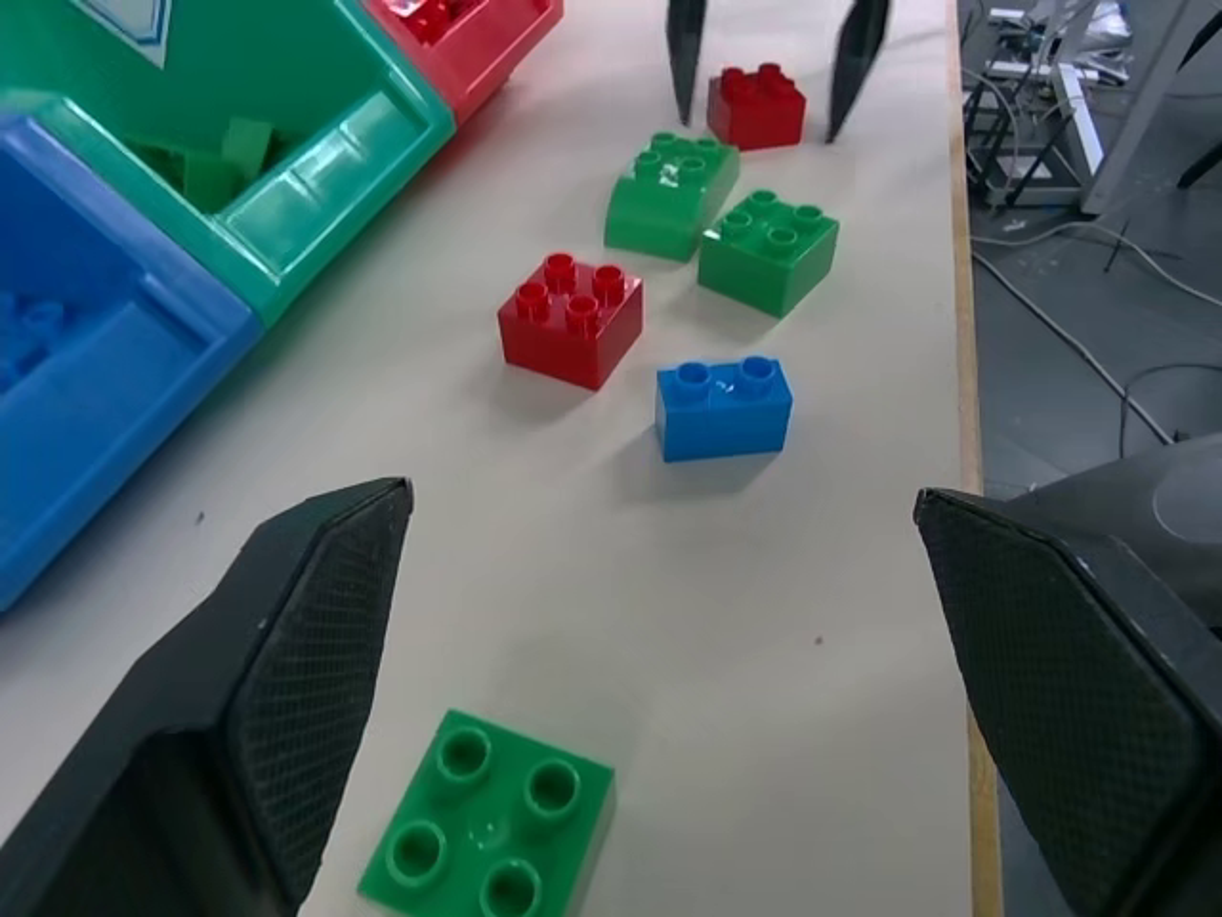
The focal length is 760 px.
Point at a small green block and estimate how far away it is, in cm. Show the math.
Location: (770, 249)
Endpoints: (715, 227), (826, 274)
Span in pixels = sqrt((826 - 715)**2 + (274 - 227)**2) = 121 px
Actual span ~ 4.0 cm
Distance from the camera = focal length * actual span / span in pixels = 760 * 4.0 / 121 = 25.1 cm
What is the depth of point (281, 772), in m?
0.06
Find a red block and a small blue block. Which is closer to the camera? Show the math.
Red block: at (569, 323), depth ~ 20.9 cm
Small blue block: at (728, 409), depth ~ 18.8 cm
Comparison: 18.8 < 20.9
Answer: small blue block
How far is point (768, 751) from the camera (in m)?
0.15
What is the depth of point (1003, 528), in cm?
8.4
